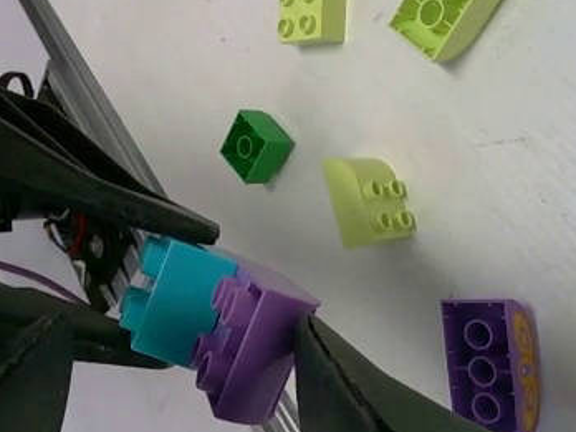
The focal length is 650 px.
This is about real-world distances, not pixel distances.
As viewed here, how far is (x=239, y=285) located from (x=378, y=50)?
0.212 meters

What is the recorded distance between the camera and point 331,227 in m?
0.372

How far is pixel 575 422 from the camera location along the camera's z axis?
0.925 feet

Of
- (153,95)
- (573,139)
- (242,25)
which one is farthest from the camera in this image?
(153,95)

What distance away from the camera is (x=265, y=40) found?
0.401 metres

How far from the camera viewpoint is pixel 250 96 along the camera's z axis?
0.414 metres

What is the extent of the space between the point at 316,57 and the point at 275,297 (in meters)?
0.243

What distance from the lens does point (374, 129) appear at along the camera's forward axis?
1.140 feet

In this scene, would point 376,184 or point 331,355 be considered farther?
point 376,184

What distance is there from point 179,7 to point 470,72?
0.771 ft

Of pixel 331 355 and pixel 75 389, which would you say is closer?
pixel 331 355

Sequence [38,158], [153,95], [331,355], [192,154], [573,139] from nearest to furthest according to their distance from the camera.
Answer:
[331,355], [38,158], [573,139], [192,154], [153,95]

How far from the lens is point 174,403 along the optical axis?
490 millimetres

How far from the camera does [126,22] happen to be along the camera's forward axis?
0.512m

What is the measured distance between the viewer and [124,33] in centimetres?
51.3

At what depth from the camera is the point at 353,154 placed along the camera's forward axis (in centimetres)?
35.8

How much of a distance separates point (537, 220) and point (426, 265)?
5.9cm

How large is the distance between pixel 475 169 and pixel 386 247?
0.207ft

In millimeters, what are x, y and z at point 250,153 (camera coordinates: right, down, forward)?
(-23, -37, 386)

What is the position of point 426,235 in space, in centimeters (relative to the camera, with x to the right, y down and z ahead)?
(6.7, 1.0, 32.9)

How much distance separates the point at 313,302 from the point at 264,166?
0.230 meters

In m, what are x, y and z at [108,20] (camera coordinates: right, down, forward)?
(-0.148, -0.161, 0.531)

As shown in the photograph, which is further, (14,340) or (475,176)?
(475,176)
